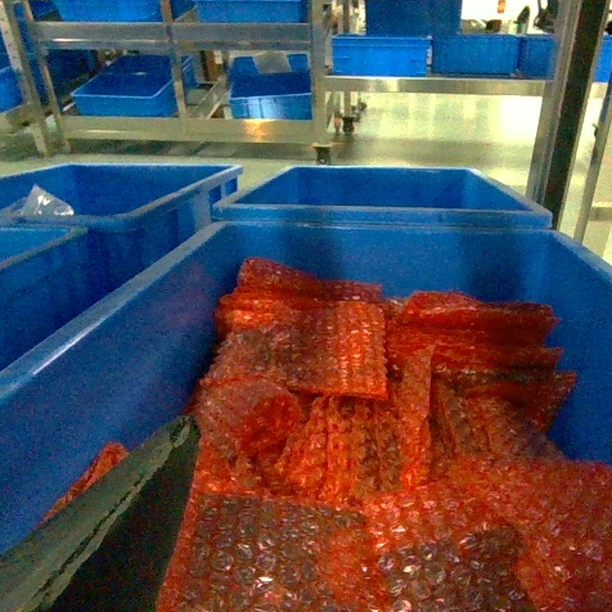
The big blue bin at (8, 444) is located 19.3 cm from the end effector's fingertips.
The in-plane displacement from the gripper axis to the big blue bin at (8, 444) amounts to 15.5 cm left and 8.4 cm down.
